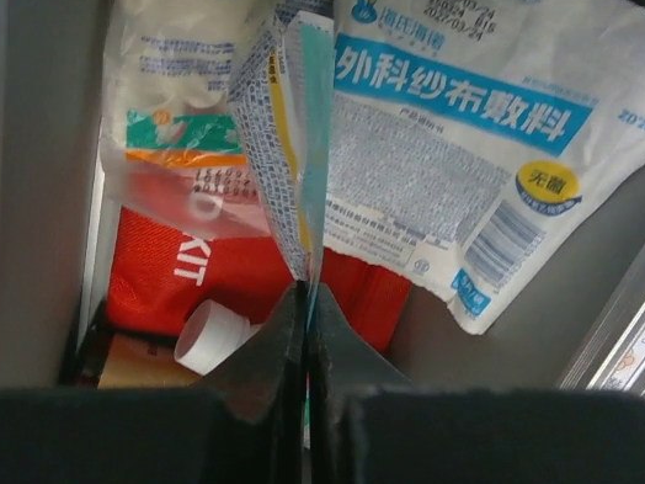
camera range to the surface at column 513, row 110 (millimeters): 142
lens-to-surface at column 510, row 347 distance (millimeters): 182
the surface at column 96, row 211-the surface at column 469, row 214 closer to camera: surface at column 469, row 214
